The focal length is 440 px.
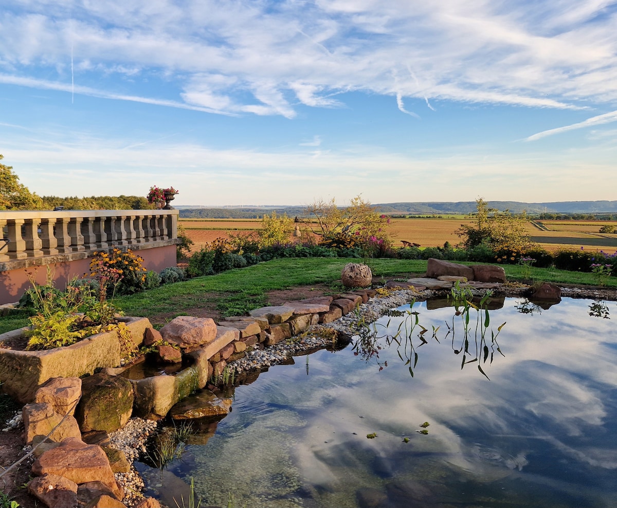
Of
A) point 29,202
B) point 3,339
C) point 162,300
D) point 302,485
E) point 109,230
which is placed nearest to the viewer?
point 302,485

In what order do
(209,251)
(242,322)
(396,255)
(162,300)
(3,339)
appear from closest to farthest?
(3,339) < (242,322) < (162,300) < (209,251) < (396,255)

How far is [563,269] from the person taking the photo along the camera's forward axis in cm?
1368

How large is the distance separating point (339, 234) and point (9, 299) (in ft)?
40.5

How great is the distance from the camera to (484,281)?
11.4m

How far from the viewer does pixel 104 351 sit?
4.39 metres

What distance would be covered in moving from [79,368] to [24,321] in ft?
8.06

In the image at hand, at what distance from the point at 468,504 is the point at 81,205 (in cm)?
2976

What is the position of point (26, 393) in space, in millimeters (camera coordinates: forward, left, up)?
(3779, 2450, -1210)

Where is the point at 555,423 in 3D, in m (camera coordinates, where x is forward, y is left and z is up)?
(4.38, -2.49, -1.70)

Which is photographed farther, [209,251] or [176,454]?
[209,251]

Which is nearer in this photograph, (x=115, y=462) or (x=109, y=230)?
(x=115, y=462)

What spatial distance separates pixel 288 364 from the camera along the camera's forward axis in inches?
234

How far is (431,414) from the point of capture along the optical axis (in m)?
4.52

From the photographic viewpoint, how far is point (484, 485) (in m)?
3.38

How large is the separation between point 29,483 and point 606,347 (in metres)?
7.56

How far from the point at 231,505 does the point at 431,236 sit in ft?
121

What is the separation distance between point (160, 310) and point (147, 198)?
283 inches

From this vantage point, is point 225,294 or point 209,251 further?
point 209,251

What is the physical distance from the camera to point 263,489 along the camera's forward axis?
10.6ft

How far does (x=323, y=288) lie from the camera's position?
9.49 metres

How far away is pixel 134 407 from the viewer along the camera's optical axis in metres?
4.21

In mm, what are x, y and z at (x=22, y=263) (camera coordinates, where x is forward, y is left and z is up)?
(7398, 4866, -157)
